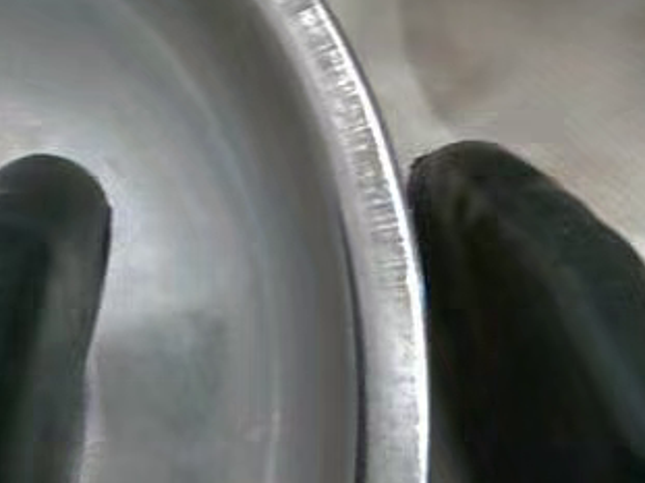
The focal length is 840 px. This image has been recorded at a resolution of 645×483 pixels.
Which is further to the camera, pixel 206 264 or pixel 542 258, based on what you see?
pixel 206 264

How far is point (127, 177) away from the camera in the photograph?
127 mm

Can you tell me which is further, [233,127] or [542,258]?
[233,127]

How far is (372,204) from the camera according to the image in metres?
0.078

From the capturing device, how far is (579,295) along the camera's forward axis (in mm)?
68

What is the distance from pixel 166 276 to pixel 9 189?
0.038m

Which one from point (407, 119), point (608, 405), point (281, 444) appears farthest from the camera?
point (407, 119)

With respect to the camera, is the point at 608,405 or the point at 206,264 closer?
the point at 608,405

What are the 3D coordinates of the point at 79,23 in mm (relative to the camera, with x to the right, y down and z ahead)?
(-38, -34, 129)

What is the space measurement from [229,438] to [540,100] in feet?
0.201

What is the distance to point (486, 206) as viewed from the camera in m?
0.080

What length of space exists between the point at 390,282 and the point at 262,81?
0.126ft

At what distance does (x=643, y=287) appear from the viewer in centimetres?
6.9

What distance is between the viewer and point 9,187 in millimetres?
82

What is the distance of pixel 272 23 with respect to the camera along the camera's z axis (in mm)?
91

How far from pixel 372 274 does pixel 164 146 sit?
0.194ft

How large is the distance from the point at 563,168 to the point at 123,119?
0.065m

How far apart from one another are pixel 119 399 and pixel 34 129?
0.053m

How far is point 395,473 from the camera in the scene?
6.6cm

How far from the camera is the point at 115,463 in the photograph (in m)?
0.106

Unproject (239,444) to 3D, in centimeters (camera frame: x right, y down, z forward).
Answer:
(-1.0, 2.5, 10.2)

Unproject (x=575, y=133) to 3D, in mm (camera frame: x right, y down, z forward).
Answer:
(33, -14, 113)

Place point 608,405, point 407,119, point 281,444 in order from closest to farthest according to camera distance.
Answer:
point 608,405 → point 281,444 → point 407,119
